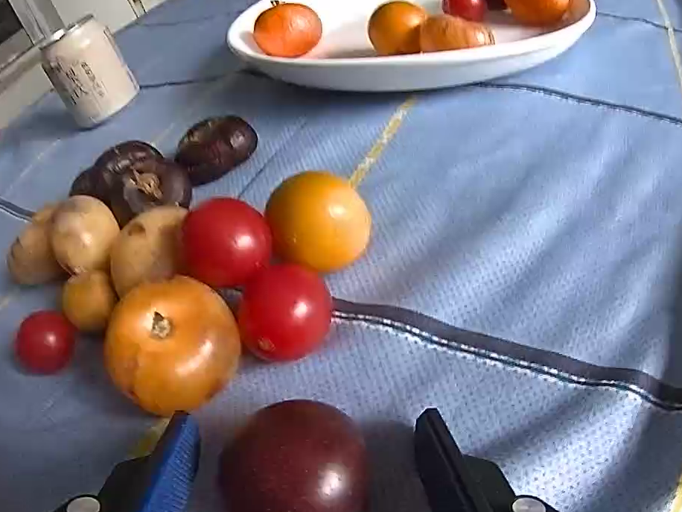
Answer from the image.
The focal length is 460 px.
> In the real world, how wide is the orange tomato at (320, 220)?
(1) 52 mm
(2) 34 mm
(2)
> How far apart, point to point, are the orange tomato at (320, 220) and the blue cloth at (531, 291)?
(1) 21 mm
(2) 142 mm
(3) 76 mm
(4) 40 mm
(3)
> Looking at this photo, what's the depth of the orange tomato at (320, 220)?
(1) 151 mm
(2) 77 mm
(1)
